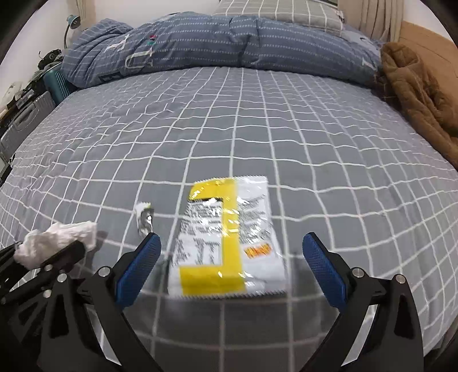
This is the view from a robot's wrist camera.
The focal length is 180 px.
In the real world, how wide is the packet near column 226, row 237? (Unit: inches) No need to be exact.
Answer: roughly 3 inches
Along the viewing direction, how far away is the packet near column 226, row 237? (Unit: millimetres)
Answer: roughly 136 millimetres
